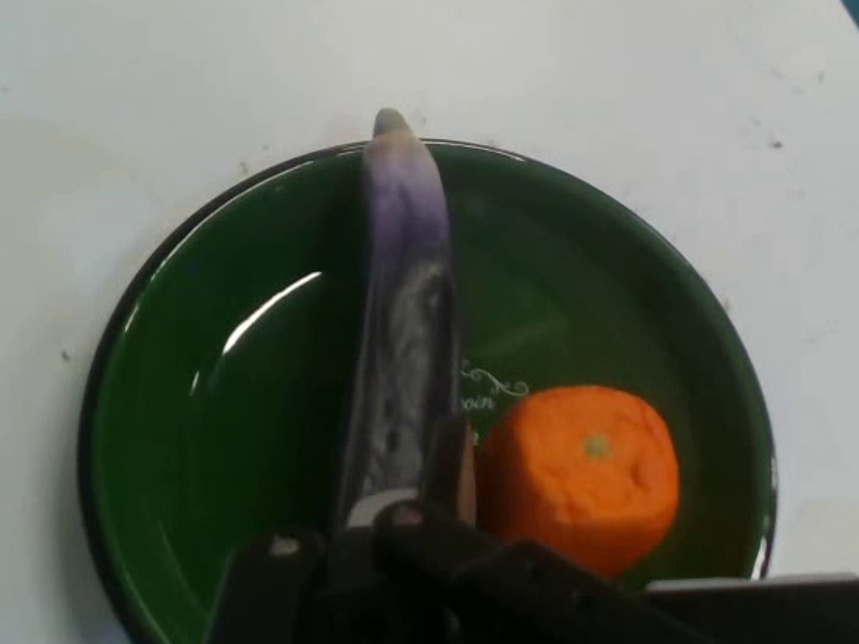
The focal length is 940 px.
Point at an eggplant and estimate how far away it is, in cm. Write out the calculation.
Location: (404, 391)
Opposite edges: (364, 321), (457, 329)
Span in the image = sqrt((457 - 364)^2 + (329 - 321)^2) = 93 px
True span ≈ 3.0 cm
Distance from the camera = focal length * true span / span in the image = 940 * 3.0 / 93 = 30.3 cm
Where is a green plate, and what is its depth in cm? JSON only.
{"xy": [224, 363], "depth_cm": 32.8}
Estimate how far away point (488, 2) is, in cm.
46.6
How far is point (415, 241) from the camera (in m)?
0.316
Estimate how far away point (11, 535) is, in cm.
28.7
